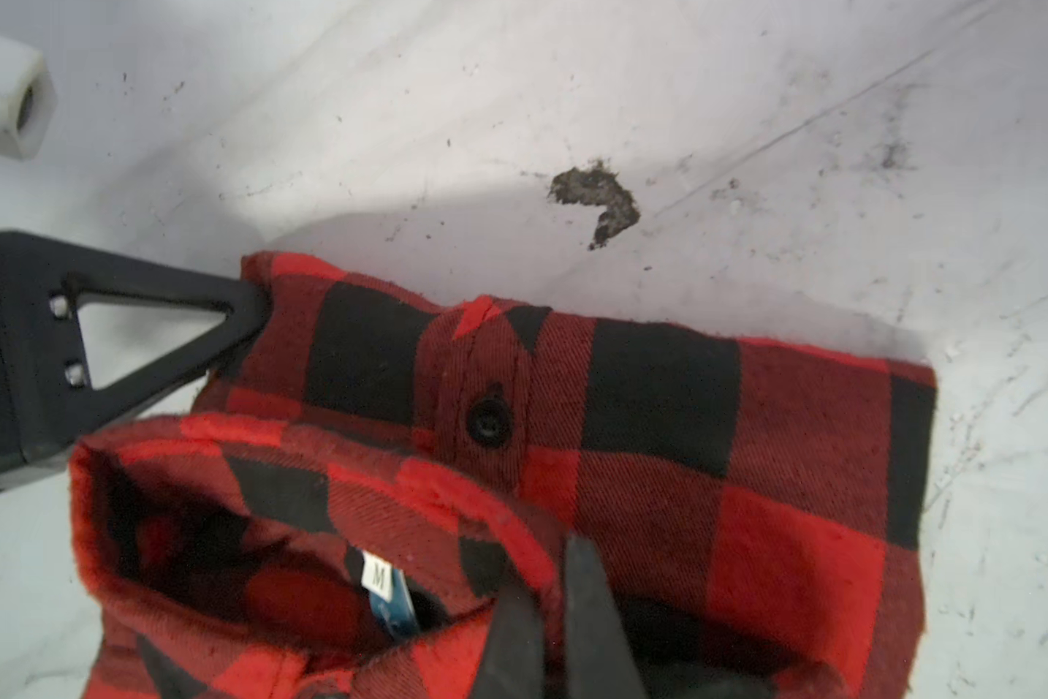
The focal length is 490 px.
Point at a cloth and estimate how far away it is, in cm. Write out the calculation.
Position in the image: (511, 450)
Endpoints: (71, 495), (922, 495)
Span in the image = 922 − 71 = 851 px
True span ≈ 20.4 cm
Distance = focal length × true span ÷ span in the image = 490 × 20.4 ÷ 851 = 11.7 cm
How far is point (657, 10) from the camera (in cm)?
16.2
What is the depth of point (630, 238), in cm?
16.7
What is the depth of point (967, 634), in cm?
14.3
